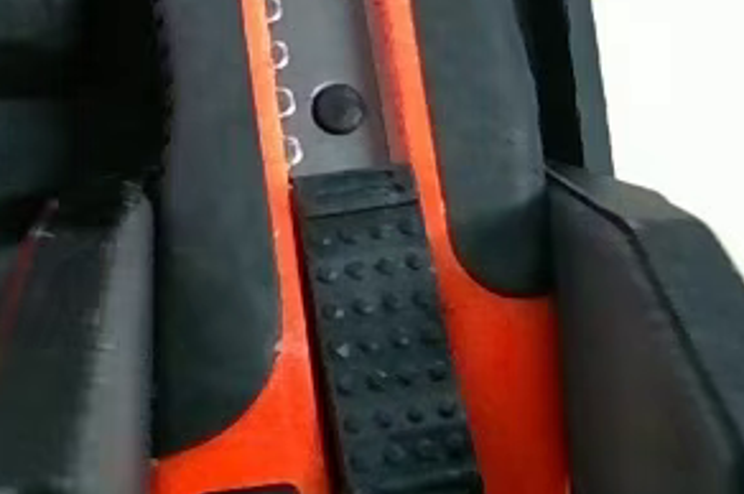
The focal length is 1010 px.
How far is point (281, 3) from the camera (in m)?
0.095
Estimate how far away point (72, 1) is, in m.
0.099
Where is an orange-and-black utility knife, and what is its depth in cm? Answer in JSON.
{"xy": [360, 464], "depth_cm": 8.7}
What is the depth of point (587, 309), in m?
0.087
